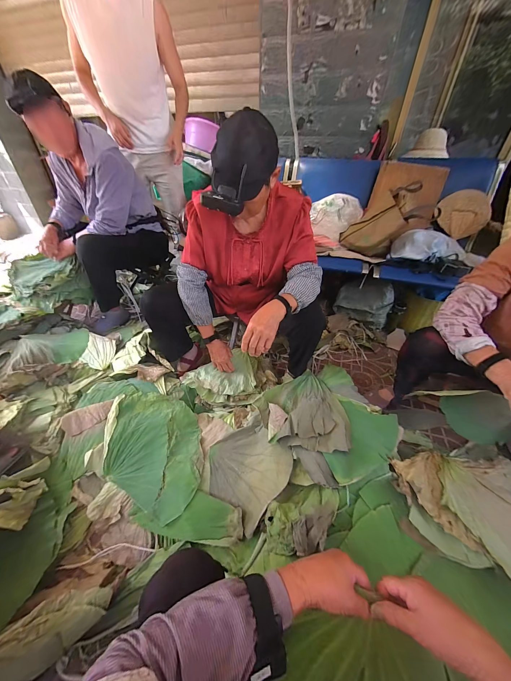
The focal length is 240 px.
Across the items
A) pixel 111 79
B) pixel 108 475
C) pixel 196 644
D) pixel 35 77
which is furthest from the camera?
pixel 111 79

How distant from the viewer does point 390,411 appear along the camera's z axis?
104.6 centimetres

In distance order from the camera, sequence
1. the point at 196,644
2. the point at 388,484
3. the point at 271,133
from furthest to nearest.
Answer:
the point at 388,484 → the point at 271,133 → the point at 196,644

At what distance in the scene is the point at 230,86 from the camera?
148.9cm

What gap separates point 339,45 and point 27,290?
197.2cm

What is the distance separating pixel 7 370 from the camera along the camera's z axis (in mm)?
1043

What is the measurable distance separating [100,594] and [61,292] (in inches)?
45.20

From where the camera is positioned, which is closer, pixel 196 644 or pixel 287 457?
pixel 196 644

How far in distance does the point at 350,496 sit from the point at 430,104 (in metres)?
2.527

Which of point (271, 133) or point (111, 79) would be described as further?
point (111, 79)

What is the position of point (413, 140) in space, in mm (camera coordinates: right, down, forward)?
(1174, -1491, 1823)

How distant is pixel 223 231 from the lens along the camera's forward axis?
0.802 meters

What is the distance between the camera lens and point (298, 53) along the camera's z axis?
128.1 cm

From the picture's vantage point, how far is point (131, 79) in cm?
114.1

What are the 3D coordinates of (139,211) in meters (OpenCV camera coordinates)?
(-0.599, -0.670, 1.268)

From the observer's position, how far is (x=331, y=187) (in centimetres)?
148.5

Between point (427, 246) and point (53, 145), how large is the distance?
1671 mm

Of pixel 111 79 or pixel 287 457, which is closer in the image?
pixel 287 457

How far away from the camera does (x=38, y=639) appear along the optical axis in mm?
488

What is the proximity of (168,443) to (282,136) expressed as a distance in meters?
1.806

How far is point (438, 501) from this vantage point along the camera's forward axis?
0.620 metres

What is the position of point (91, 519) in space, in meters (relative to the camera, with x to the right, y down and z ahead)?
(-0.469, 0.514, 0.702)

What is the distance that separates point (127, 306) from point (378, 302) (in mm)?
1490
